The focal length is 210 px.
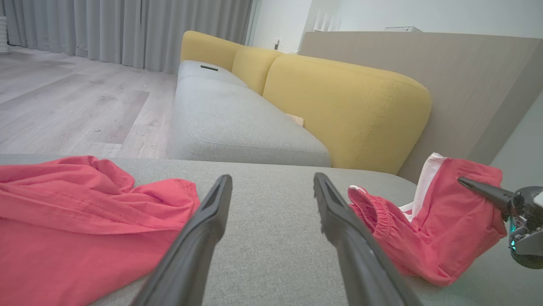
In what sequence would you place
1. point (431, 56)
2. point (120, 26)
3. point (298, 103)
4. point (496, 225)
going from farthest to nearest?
point (120, 26) > point (298, 103) > point (431, 56) > point (496, 225)

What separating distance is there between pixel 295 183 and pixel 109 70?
300.8 cm

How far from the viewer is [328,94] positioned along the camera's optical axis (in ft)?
3.111

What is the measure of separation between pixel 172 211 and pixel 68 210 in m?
0.088

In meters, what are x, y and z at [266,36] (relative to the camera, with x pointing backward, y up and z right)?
(-2.508, 1.531, -0.059)

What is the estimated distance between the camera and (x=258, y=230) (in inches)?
11.26

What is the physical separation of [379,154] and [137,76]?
288.8 centimetres

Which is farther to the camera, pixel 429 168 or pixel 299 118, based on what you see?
pixel 299 118

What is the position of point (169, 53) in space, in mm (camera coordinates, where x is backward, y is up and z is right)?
(-3069, 1637, -1540)

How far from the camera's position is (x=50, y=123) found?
1065 mm

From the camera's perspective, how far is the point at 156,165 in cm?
37.1

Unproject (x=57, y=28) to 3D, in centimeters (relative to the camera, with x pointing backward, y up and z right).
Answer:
(-246.5, 171.8, -274.1)

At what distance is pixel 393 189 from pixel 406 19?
1.209 meters

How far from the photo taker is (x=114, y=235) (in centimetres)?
18.5

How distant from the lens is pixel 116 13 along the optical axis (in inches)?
103.39

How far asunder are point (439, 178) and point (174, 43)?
366.8 centimetres

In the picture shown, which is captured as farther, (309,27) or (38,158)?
(309,27)

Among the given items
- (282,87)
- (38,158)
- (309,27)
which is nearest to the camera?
(38,158)

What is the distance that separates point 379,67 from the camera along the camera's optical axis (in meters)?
1.062

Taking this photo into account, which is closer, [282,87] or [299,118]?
[299,118]

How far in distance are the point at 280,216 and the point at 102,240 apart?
220mm

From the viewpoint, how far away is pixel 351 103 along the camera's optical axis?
2.678 feet

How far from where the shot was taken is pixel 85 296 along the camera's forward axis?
0.156 metres
